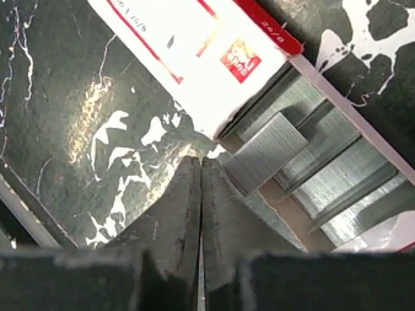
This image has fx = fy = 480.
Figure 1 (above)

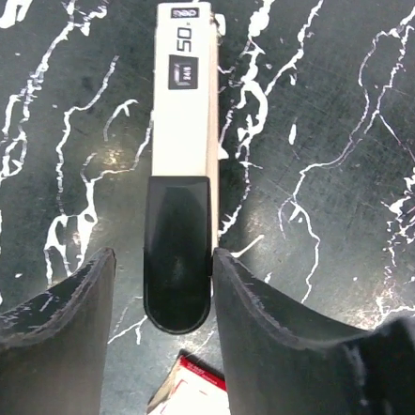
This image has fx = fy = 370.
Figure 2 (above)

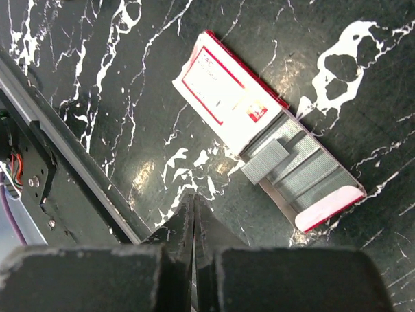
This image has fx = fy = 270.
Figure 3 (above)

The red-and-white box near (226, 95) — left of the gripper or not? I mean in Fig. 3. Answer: No
